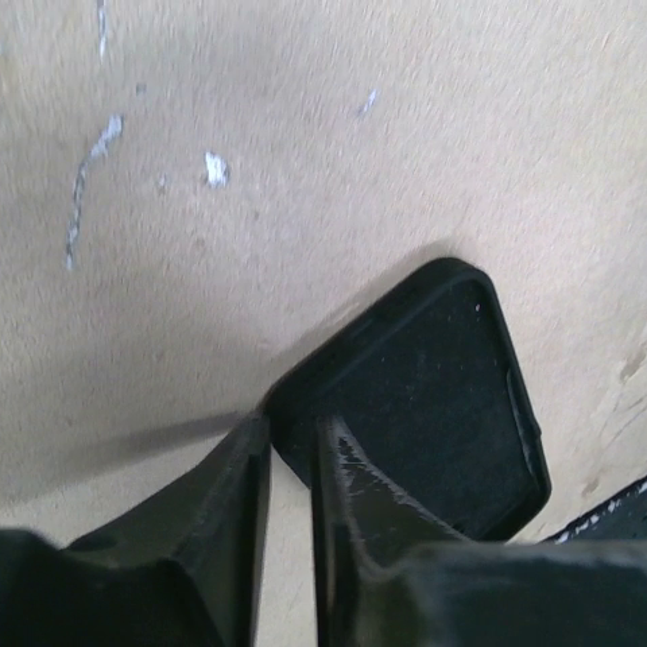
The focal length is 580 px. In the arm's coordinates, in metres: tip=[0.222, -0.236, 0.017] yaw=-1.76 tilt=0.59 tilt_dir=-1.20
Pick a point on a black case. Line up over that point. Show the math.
Black case: at (415, 374)
Where the gripper would land: (285, 418)
Error right in the picture ≈ 0.041 m
Error up in the picture ≈ 0.001 m
Picture right, in the arm's axes = (cos(yaw), sin(yaw)) = (cos(-1.76), sin(-1.76)) = (-0.188, -0.982)
Picture up, in the arm's axes = (-sin(yaw), cos(yaw)) = (0.982, -0.188)
Move = error right · picture right + error up · picture up = 0.041 · (-0.188, -0.982) + 0.001 · (0.982, -0.188) = (-0.007, -0.040) m
New position = tip + move = (0.222, -0.236) + (-0.007, -0.040) = (0.215, -0.276) m
Distance to move = √((-0.007)² + (-0.040)²) = 0.041 m
Lined up before the move (within 0.02 m)? 0.041 ≥ 0.02, so no
